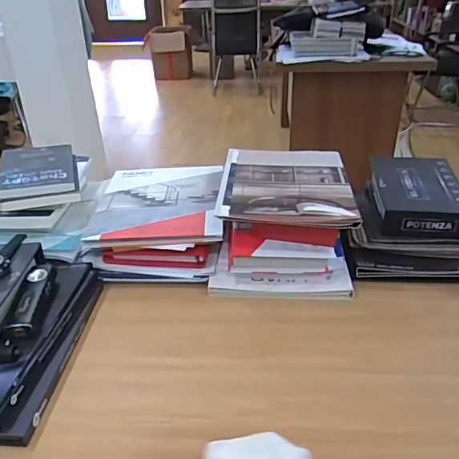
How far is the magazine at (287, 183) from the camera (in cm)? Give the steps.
Opposite edges: (215, 208), (360, 216)
Real size ~ 25.9 cm
Apparent size = sqrt((360 - 215)**2 + (216 - 208)**2) = 145 px
Focal length ~ 460 px
Distance = focal length * real size / apparent size = 460 * 25.9 / 145 = 82.2 cm
